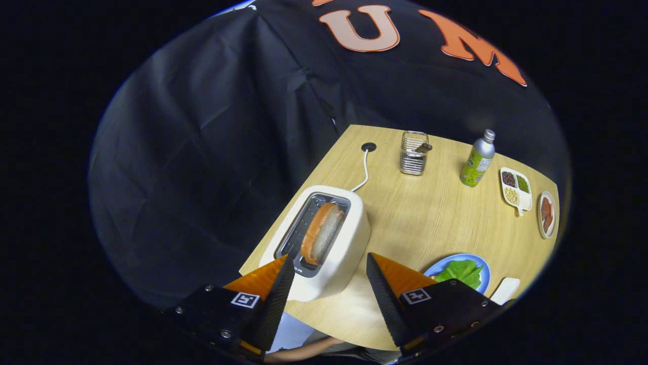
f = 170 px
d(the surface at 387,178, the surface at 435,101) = 43.0 centimeters
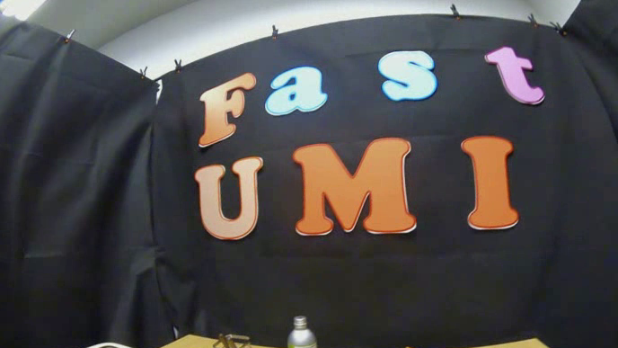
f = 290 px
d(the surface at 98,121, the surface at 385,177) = 123.2 centimeters
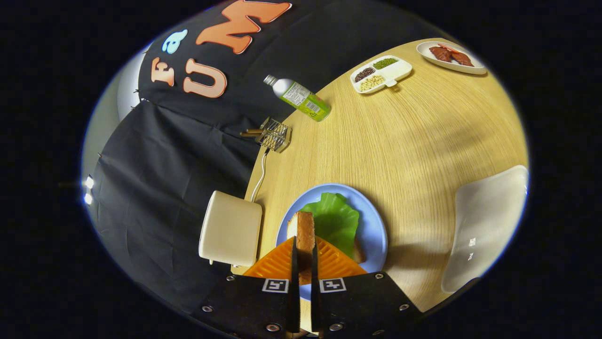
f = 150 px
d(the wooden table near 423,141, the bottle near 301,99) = 28.5 centimeters
